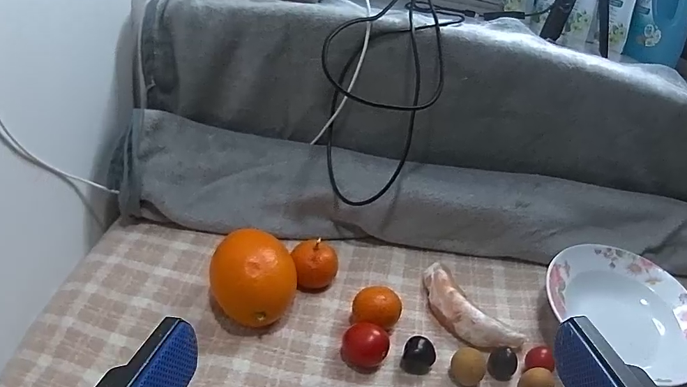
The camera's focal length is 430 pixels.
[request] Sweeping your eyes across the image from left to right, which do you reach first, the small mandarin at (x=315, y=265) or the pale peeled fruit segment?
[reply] the small mandarin
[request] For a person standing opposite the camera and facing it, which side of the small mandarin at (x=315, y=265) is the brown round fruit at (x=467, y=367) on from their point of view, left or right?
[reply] left
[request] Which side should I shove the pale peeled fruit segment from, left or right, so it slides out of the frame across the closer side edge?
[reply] left
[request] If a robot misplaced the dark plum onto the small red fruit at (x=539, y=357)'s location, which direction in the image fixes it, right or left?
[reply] left
